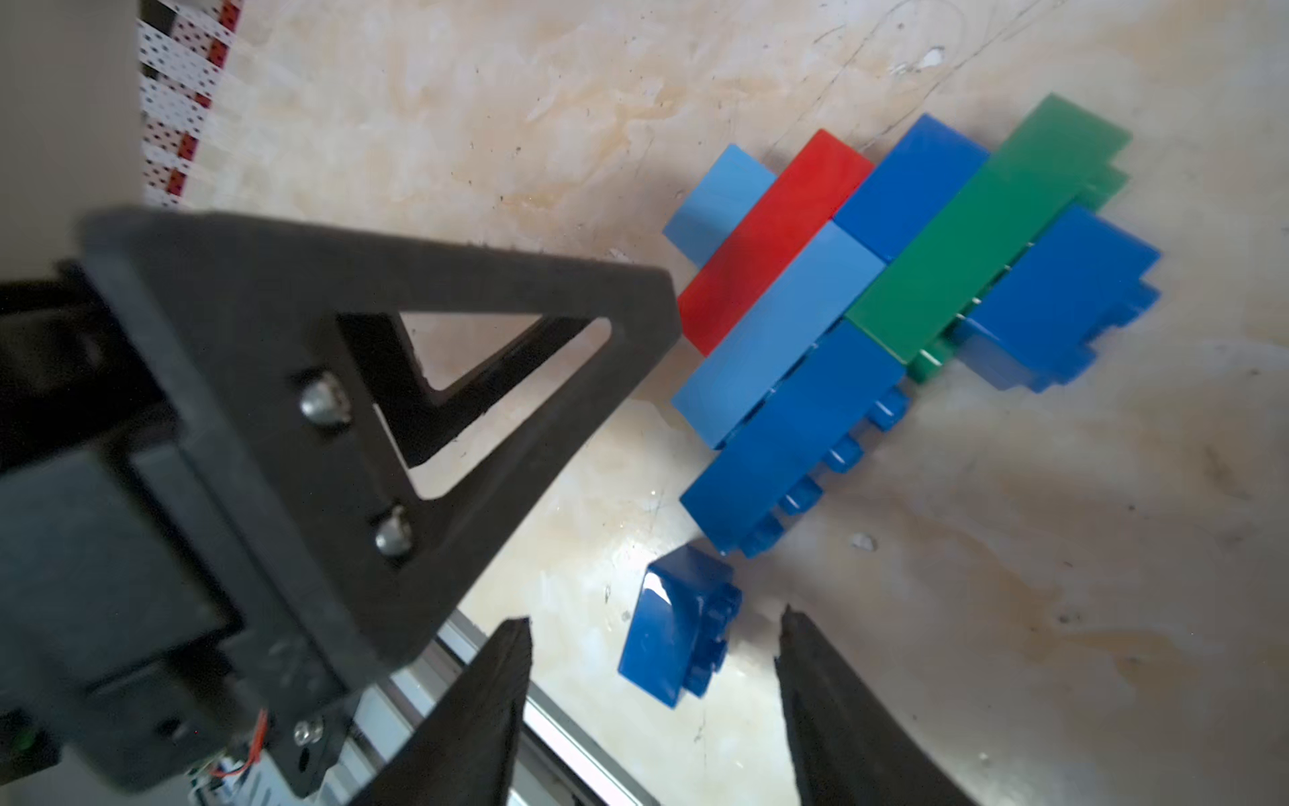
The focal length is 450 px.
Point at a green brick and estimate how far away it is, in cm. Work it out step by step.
Pixel: (1063, 144)
Edge pixels: (956, 196), (1018, 254)
Span in pixels = sqrt((1018 - 956)**2 + (254 - 196)**2) = 85 px
True span ~ 1.9 cm
Depth = focal length * true span / span in pixels = 450 * 1.9 / 85 = 10.1 cm
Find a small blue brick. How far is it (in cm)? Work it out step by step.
Pixel: (687, 606)
Edge pixels: (634, 612), (724, 639)
Span in pixels = sqrt((724 - 634)**2 + (639 - 612)**2) = 94 px
True span ~ 2.6 cm
Depth = focal length * true span / span in pixels = 450 * 2.6 / 94 = 12.4 cm
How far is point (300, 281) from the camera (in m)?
0.061
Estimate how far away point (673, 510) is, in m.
0.161
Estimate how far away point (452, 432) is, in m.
0.145
